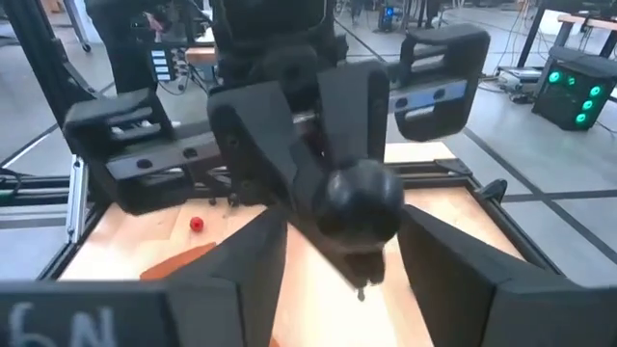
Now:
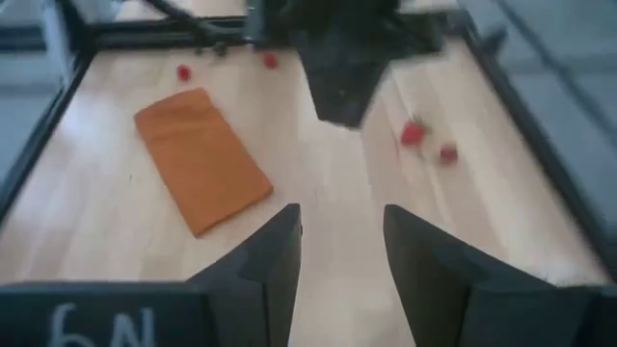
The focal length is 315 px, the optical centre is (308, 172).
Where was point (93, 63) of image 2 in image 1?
[106, 214]
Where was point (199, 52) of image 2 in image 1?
[214, 203]
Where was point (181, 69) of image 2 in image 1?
[195, 221]
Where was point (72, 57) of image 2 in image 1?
[87, 209]
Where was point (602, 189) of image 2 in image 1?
out of view
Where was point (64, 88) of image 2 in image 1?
[72, 240]
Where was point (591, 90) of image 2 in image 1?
[586, 219]
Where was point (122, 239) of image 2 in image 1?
out of view
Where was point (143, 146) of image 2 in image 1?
hidden
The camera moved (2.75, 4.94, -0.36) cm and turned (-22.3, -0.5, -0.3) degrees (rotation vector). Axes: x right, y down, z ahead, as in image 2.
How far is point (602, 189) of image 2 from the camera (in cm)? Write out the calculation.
Match in image 1: out of view, so can't triangulate
Depth: about 138.4 cm
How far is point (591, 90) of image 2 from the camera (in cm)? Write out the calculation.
Match in image 1: (586, 219)
Lens distortion: small
With the camera's turn undone = (586, 219) rotated by (22.3, 0.5, 0.3) degrees = (596, 96)
Disparity in y = 96 - 90 = 6 px, too small to triangulate
Depth: about 174.6 cm
